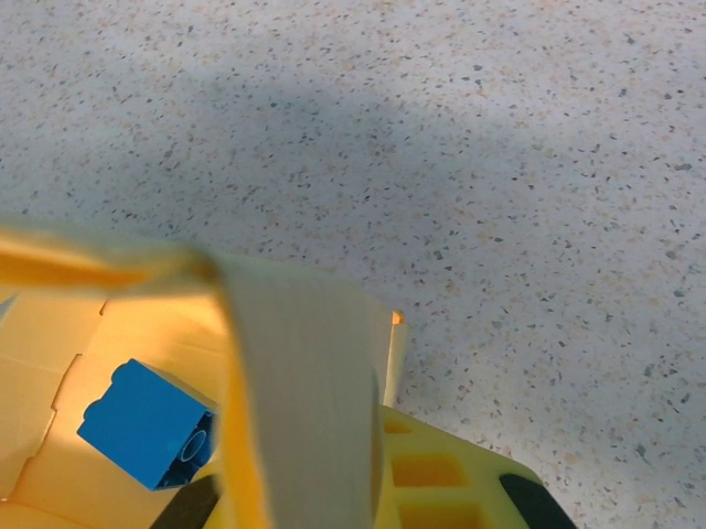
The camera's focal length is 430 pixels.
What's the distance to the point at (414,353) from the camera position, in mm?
Approximately 189 mm.
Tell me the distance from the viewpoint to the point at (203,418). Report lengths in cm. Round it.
16 cm.
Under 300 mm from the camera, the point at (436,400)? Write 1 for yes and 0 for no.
1
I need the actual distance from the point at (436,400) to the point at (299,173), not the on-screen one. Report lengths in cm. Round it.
Close to 13 cm.
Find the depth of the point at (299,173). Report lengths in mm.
It's 220 mm away.
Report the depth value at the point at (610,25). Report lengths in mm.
That's 224 mm.
